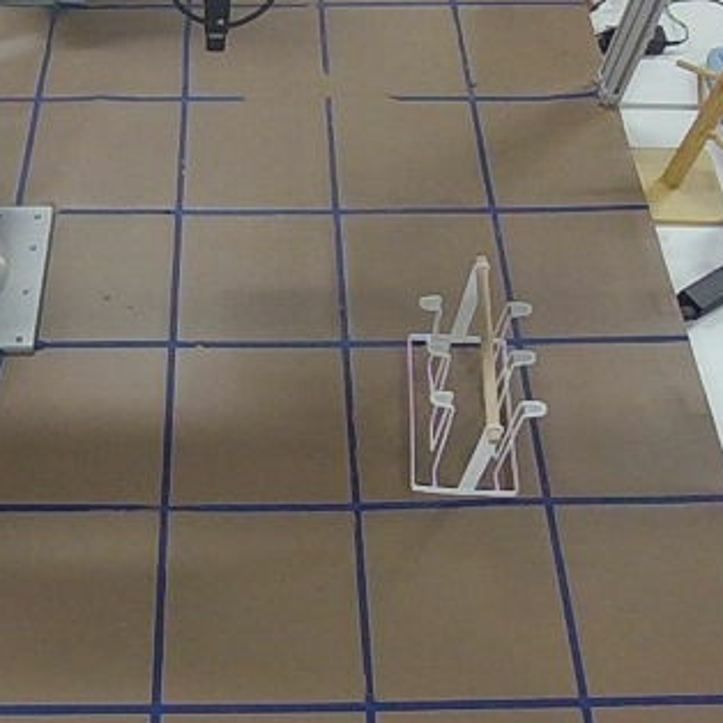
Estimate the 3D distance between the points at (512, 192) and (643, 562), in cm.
59.2
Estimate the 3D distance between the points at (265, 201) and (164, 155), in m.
0.188
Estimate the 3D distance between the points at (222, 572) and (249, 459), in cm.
15.1
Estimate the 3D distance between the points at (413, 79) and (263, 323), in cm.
55.7
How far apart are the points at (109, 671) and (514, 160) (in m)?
0.970
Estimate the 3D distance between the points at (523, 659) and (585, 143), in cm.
83.1
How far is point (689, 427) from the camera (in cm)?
110.9
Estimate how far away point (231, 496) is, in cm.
106.6
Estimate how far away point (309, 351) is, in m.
1.174
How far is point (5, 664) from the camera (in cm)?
97.2
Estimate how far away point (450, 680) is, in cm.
95.6
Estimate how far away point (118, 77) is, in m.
1.444
